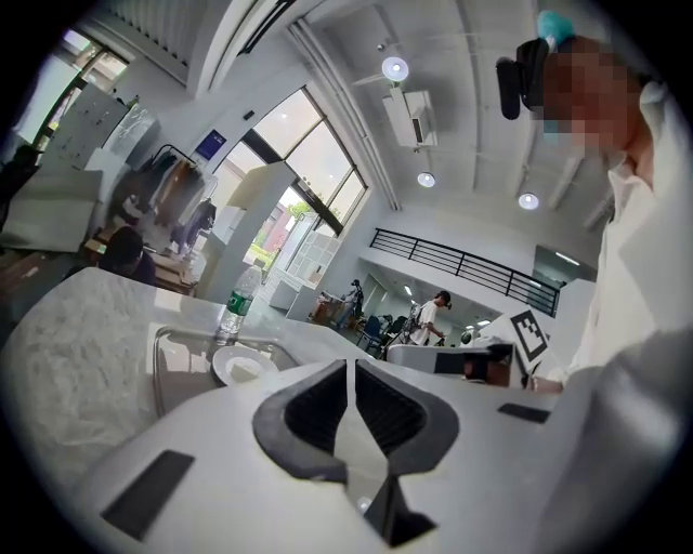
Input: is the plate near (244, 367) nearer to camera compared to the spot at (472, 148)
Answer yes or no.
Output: Yes
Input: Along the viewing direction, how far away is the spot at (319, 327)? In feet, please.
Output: 3.2
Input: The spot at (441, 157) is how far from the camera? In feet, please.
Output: 13.0
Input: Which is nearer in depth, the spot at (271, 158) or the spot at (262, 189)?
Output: spot at (262, 189)
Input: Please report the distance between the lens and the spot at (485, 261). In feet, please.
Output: 12.5
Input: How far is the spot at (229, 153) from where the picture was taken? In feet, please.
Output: 6.8
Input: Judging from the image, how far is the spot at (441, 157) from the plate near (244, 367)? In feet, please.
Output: 20.4
